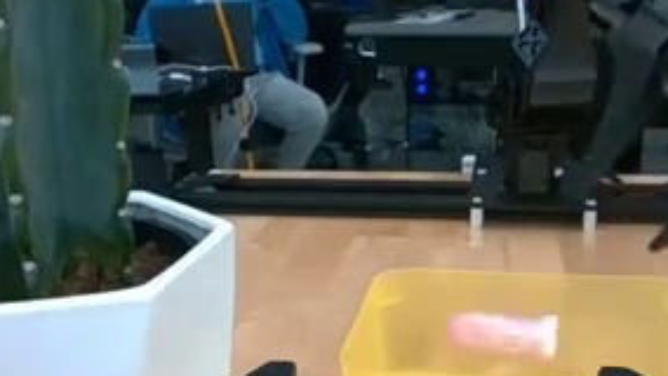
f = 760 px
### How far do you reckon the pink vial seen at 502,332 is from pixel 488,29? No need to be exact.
Best guess: 881 mm.

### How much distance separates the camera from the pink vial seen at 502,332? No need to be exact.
About 458 mm.

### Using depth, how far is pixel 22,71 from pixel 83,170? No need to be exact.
The distance is about 44 mm.

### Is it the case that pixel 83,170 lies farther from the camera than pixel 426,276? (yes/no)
No

